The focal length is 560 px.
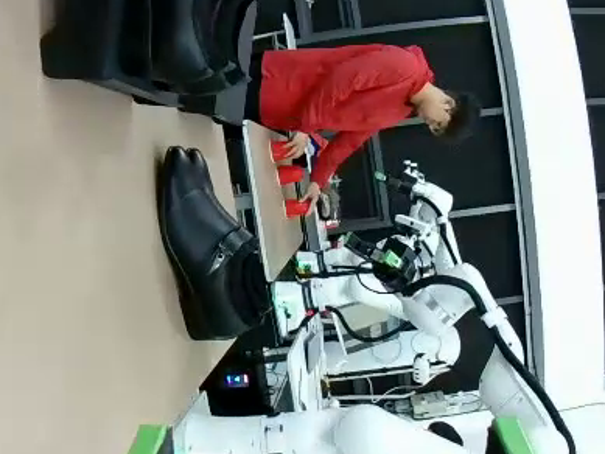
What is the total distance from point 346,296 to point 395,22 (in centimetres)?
311.0

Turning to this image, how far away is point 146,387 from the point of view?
59.7 centimetres

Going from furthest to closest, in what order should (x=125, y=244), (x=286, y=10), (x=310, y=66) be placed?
(x=286, y=10) → (x=310, y=66) → (x=125, y=244)

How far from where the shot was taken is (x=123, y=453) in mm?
510

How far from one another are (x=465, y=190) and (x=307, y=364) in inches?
105.77

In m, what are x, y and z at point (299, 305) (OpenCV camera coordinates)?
(-0.014, 0.312, 2.232)

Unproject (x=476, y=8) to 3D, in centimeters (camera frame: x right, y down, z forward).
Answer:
(142.9, -186.1, 435.5)

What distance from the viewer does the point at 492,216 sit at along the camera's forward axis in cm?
466.4

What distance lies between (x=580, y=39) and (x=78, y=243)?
4582 mm

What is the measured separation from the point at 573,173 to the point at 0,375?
180.63 inches

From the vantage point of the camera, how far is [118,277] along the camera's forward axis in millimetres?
586

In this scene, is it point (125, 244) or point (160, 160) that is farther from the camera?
point (160, 160)

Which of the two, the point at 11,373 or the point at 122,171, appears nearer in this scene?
the point at 11,373

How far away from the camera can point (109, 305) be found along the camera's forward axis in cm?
55.5

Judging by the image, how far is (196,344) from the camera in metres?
0.794

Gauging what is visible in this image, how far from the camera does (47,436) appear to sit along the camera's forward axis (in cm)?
39.6

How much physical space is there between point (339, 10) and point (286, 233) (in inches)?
106.38

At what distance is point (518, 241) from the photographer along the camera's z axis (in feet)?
15.229

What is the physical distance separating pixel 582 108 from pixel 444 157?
125.4cm

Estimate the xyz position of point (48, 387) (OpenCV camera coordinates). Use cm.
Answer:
(-20.9, 12.7, 41.6)

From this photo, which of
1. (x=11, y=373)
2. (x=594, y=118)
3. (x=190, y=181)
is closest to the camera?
(x=11, y=373)

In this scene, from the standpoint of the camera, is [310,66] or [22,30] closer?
[22,30]

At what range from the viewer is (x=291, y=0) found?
458.5 centimetres
